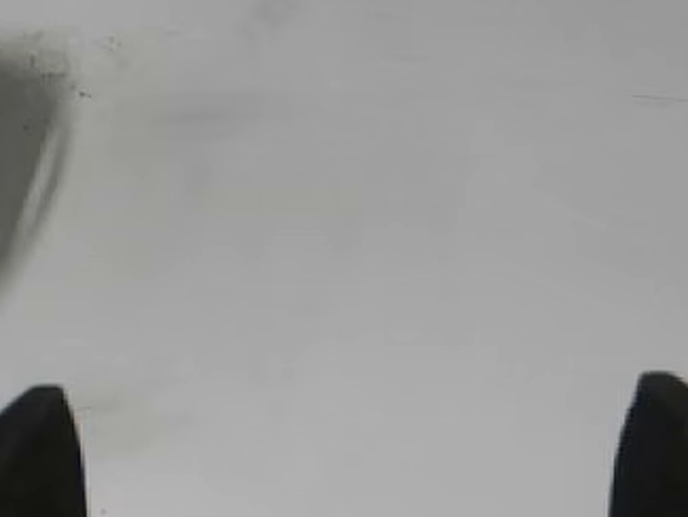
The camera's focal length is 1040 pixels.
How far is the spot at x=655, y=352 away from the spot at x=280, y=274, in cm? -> 13.9 cm
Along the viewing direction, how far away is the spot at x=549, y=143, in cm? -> 43.5 cm
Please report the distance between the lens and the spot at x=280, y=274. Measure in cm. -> 38.8 cm
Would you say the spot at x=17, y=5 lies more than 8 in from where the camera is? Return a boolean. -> true
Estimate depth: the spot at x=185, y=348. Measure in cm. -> 36.7 cm
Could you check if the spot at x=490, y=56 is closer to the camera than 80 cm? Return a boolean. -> true
